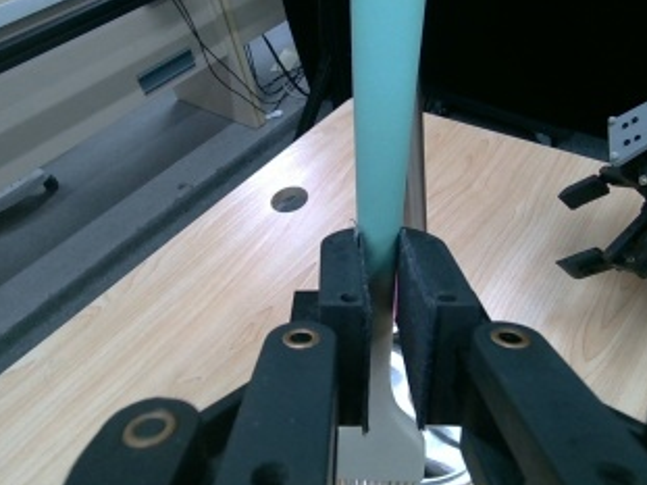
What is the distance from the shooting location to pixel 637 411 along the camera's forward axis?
34.6 cm

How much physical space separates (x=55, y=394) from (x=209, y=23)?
1.39 meters

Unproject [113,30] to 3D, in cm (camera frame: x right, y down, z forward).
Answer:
(-60.9, -61.5, 131.3)

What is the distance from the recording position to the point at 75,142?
4.501ft

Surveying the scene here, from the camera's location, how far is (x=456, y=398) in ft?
0.26

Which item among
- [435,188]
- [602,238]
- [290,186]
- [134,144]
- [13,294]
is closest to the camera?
[602,238]

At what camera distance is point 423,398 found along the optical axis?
0.267 ft

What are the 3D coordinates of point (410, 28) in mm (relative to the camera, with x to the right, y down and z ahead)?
(14, -34, 71)

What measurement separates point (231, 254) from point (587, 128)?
0.84m

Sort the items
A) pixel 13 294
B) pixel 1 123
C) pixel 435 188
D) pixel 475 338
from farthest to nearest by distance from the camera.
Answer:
pixel 13 294
pixel 1 123
pixel 435 188
pixel 475 338

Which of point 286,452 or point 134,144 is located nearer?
point 286,452

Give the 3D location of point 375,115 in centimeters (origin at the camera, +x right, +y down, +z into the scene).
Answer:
(0.9, -2.3, 8.0)

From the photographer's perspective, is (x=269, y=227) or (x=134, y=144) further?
(x=134, y=144)

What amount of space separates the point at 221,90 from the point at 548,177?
1558 mm

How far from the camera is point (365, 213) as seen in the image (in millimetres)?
96

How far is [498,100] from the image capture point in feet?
3.50

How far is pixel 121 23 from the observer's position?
132.0cm

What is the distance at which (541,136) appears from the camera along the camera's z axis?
1207 mm

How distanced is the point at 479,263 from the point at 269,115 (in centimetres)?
158.4

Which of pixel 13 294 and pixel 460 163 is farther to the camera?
pixel 13 294

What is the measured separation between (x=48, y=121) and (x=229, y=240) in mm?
1045

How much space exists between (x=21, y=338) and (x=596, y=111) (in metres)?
1.59

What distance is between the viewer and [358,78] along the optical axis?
7.8 cm
